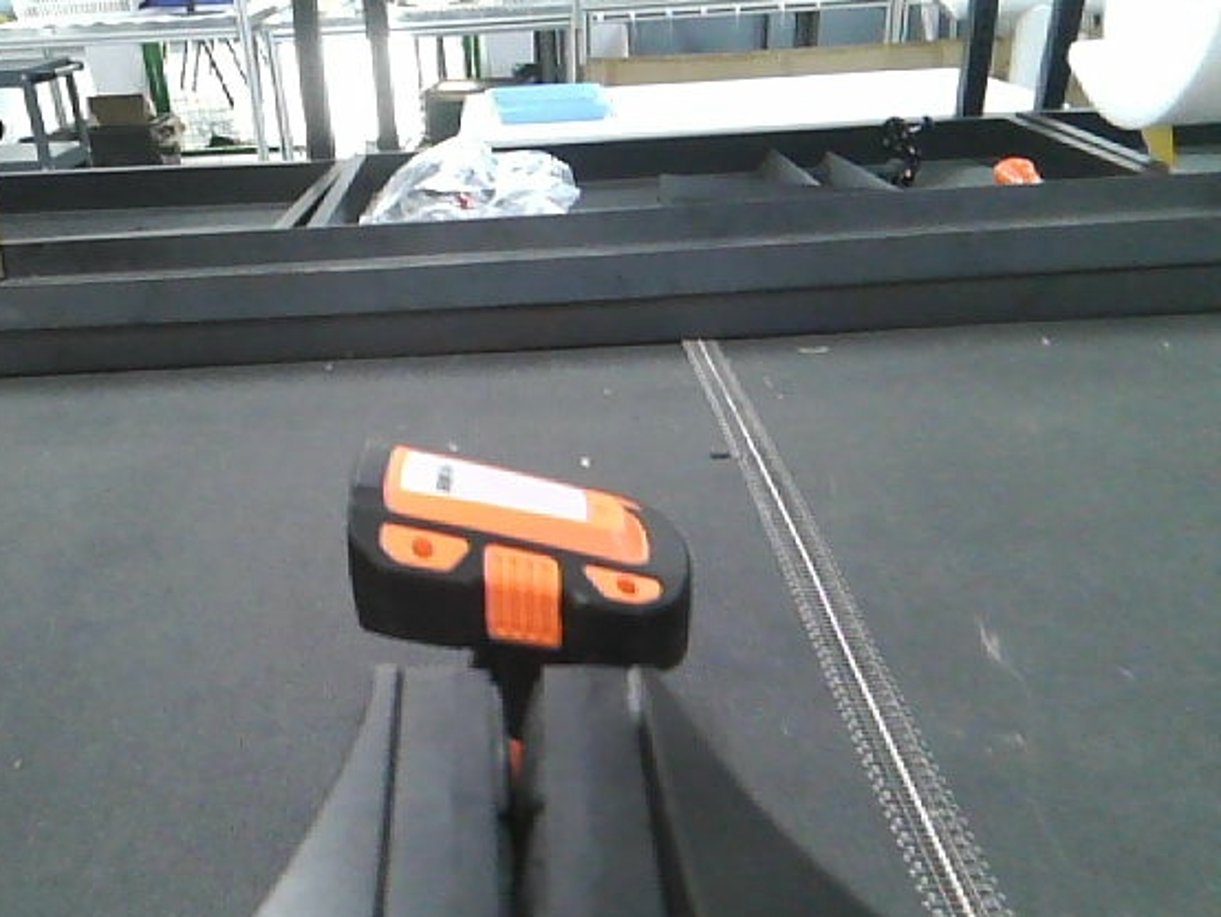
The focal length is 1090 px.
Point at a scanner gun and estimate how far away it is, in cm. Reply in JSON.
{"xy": [516, 561], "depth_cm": 29.6}
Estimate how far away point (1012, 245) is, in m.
0.852
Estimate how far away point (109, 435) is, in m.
0.792
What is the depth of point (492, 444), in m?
0.739
